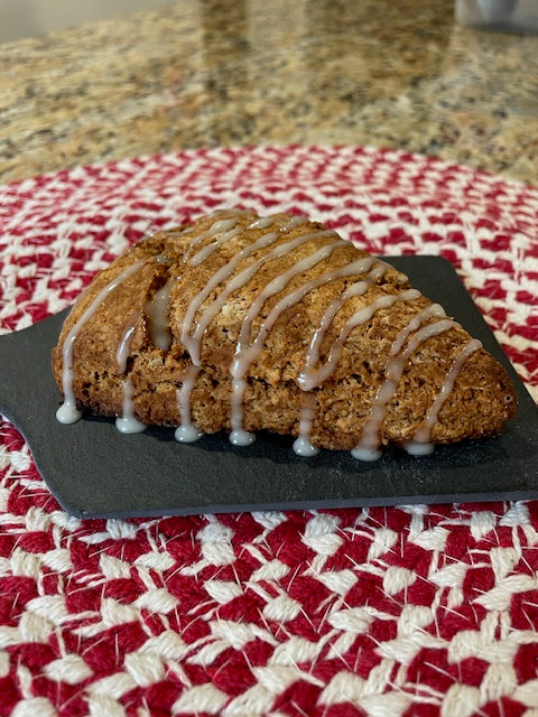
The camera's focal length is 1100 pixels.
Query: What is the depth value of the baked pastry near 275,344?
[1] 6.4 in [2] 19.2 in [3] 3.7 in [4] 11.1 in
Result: [4]
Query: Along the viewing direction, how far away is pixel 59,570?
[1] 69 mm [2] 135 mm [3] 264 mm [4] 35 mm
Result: [3]
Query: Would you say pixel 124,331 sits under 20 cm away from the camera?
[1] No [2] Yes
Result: [1]
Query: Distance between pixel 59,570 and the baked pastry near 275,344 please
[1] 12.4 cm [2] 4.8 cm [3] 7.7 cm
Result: [3]
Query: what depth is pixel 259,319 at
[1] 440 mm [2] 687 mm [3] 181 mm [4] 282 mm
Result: [4]
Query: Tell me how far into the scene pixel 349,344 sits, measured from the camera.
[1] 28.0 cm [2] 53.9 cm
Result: [1]
